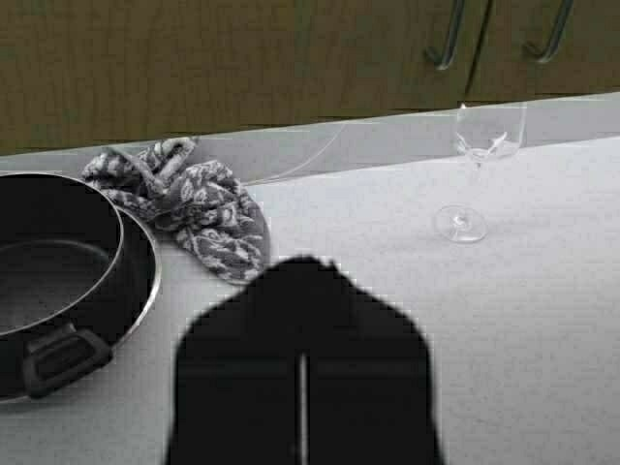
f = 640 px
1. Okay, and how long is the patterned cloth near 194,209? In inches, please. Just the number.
7.9
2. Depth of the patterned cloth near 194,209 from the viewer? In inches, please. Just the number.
30.2
